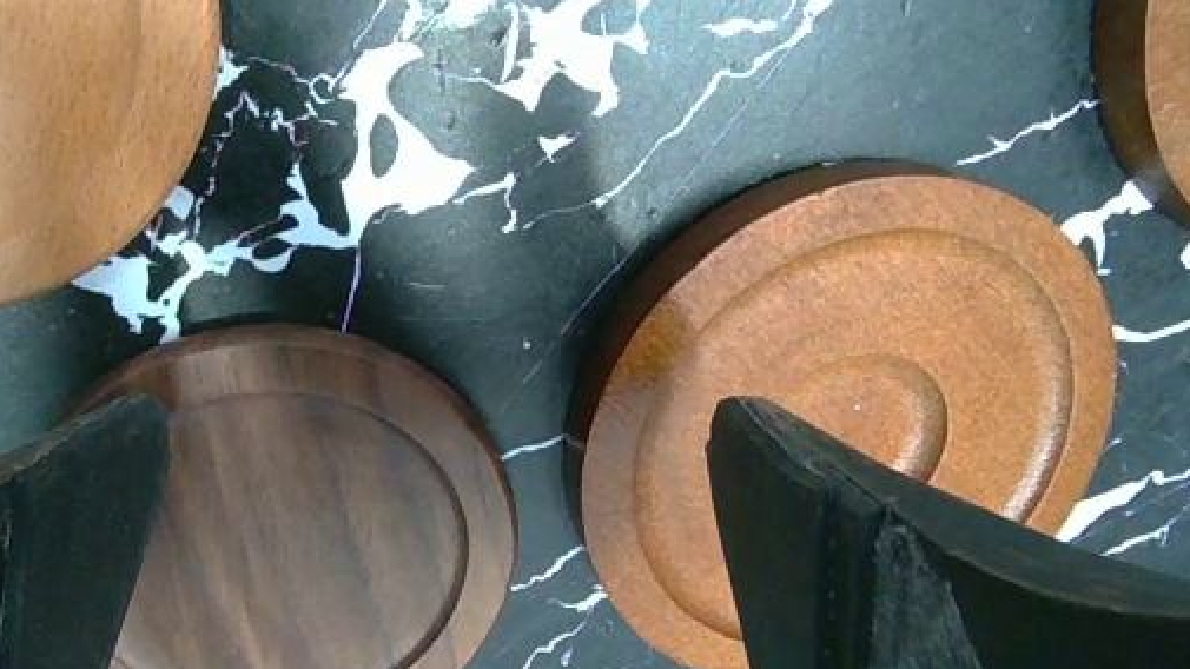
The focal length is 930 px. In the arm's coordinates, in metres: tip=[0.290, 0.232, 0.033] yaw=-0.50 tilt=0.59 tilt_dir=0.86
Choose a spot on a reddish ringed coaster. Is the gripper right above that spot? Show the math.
Reddish ringed coaster: pixel (849, 415)
Spot straight below the gripper: (429, 388)
Offset right in the image ~ 0.081 m
Offset up in the image ~ -0.011 m
Image right, in the arm's axes = (cos(yaw), sin(yaw)) = (cos(-0.50), sin(-0.50)) = (0.878, -0.479)
Image up, in the arm's axes = (-sin(yaw), cos(yaw)) = (0.479, 0.878)
Move = offset right * image right + offset up * image up = 0.081 * (0.878, -0.479) + (-0.011) * (0.479, 0.878) = (0.066, -0.048) m
New position = tip + move = (0.290, 0.232) + (0.066, -0.048) = (0.356, 0.184) m
Distance to move = sqrt(0.066**2 + (-0.048)**2) = 0.082 m
Lined up (within 0.02 m)? 0.082 >= 0.02, so no
